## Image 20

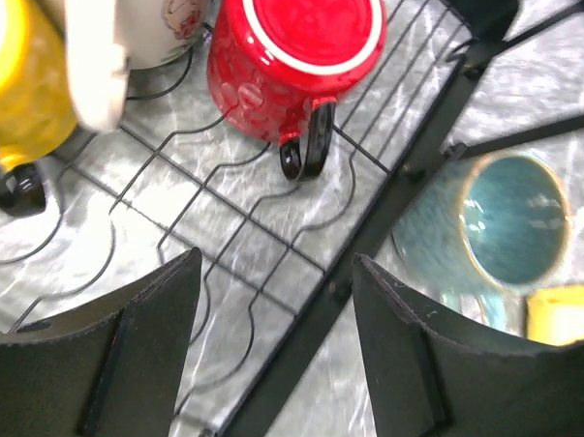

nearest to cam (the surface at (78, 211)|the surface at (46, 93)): the surface at (46, 93)
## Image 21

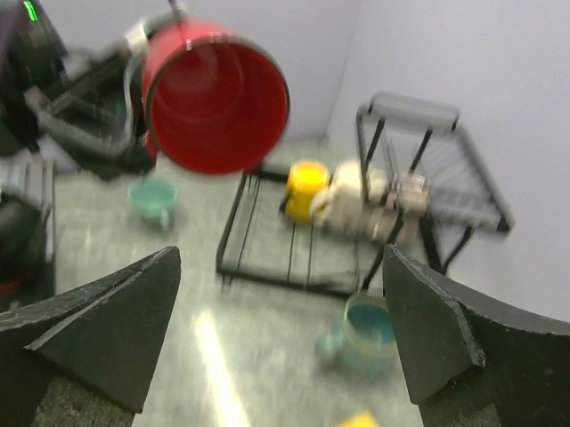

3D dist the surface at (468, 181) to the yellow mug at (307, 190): 30.3 cm
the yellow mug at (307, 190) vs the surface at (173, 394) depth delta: 20.8 cm
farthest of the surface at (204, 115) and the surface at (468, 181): the surface at (468, 181)
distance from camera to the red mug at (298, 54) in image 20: 17.2 cm
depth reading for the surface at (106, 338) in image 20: 7.6 cm
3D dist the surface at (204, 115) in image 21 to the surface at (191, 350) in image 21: 39.5 cm
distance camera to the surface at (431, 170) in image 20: 22.2 cm
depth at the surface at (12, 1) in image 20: 14.2 cm
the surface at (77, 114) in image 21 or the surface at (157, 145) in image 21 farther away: the surface at (77, 114) in image 21
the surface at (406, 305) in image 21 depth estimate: 11.5 cm
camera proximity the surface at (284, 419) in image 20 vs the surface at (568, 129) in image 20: the surface at (568, 129) in image 20
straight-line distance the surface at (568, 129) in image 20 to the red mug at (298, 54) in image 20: 11.6 cm
